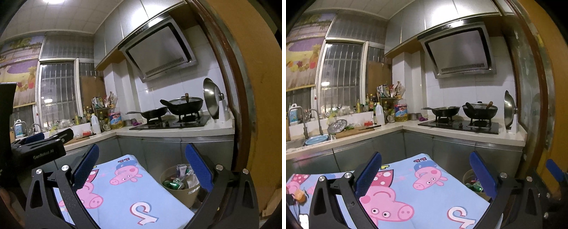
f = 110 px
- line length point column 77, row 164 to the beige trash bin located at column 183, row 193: 43.9 cm.
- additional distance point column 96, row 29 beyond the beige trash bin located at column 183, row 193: 121.3 cm.
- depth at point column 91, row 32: 156.7 cm.
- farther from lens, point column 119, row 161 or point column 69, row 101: Point column 69, row 101.
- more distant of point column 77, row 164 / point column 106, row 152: Point column 106, row 152.
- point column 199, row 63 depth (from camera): 93.4 cm.
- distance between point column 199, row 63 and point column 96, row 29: 202.0 cm.
